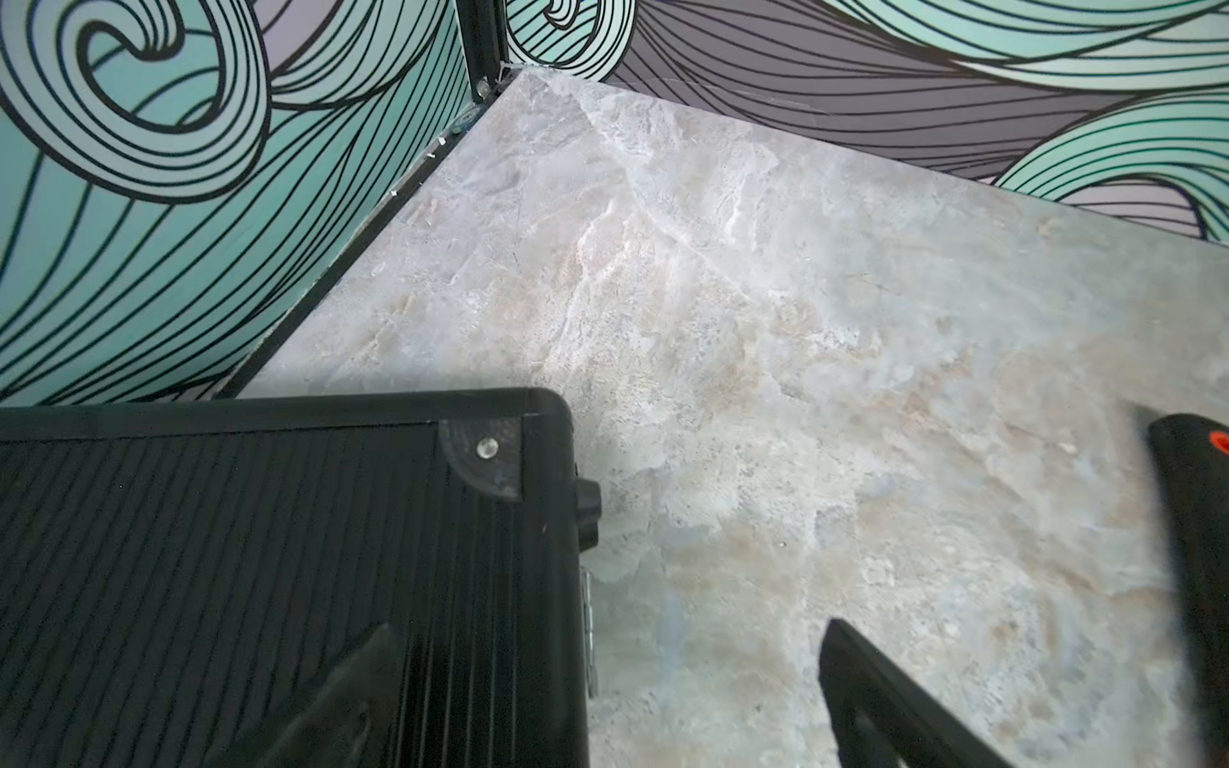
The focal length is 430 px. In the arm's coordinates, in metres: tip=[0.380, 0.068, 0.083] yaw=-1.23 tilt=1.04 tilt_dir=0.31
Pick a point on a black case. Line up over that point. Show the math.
Black case: at (279, 577)
Spot straight below the gripper: (597, 657)
Error right in the picture: about -0.092 m
Error up in the picture: about 0.017 m
Picture right, in the arm's axes = (cos(yaw), sin(yaw)) = (cos(-1.23), sin(-1.23)) = (0.334, -0.942)
Picture up, in the arm's axes = (-sin(yaw), cos(yaw)) = (0.942, 0.334)
Move = error right * picture right + error up * picture up = -0.092 * (0.334, -0.942) + 0.017 * (0.942, 0.334) = (-0.015, 0.092) m
Goal = tip + move = (0.380, 0.068) + (-0.015, 0.092) = (0.365, 0.160) m
Length of the move = sqrt((-0.015)^2 + 0.092^2) = 0.093 m
Already lined up (within 0.02 m)? 0.093 >= 0.02, so no
